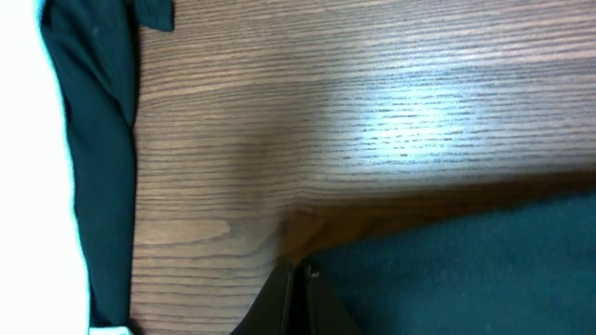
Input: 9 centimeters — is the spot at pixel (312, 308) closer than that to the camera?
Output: Yes
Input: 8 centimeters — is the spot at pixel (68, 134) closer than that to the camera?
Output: No
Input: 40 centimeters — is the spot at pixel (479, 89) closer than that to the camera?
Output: Yes
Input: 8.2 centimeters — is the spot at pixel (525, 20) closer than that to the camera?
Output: No
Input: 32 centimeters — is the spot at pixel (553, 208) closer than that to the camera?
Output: Yes
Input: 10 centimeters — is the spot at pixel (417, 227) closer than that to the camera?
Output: No
